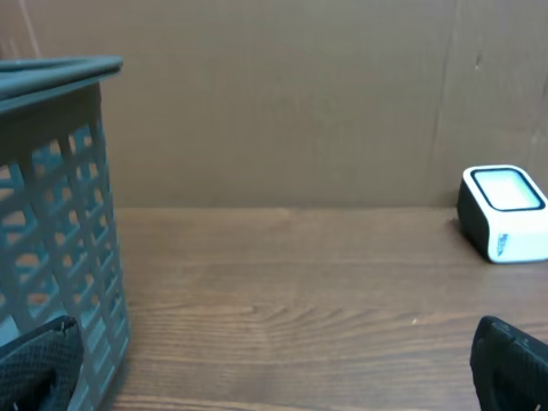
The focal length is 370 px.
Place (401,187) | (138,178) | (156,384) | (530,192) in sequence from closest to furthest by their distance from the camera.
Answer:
(156,384)
(530,192)
(401,187)
(138,178)

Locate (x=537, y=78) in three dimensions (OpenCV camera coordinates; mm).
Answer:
(375, -182, 526)

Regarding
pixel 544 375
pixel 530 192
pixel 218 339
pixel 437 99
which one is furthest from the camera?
pixel 437 99

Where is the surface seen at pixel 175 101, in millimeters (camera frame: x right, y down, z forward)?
(-163, -172, 610)

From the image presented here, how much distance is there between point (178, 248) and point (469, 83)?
0.49 meters

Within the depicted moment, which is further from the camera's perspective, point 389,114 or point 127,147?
point 127,147

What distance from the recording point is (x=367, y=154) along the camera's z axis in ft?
1.99

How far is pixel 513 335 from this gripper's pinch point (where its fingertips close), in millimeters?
55

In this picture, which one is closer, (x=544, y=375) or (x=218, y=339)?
(x=544, y=375)

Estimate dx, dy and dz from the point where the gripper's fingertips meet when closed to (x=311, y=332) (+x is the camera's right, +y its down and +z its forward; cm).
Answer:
(4.0, 9.8, 29.0)

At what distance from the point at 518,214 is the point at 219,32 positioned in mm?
478

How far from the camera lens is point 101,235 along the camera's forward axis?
0.27 m

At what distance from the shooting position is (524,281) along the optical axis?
0.43 m

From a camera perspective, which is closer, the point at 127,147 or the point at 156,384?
the point at 156,384

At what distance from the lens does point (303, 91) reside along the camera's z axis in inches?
22.69

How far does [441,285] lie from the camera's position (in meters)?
0.44

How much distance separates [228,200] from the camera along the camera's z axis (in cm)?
67.8

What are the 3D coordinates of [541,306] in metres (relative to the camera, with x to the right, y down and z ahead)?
(0.289, 0.109, 0.397)

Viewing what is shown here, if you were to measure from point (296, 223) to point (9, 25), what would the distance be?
1.836 ft

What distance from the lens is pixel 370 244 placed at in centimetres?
52.6

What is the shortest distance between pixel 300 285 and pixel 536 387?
39.2 cm

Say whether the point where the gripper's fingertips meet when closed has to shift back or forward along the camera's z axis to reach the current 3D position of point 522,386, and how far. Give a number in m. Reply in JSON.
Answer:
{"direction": "back", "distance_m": 0.023}

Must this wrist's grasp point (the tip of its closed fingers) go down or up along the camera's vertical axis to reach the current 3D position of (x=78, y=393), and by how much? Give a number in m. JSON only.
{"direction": "down", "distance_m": 0.095}

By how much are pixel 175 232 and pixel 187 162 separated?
0.444 ft

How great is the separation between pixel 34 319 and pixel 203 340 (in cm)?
20.9

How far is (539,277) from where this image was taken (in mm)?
439

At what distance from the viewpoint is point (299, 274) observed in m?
0.47
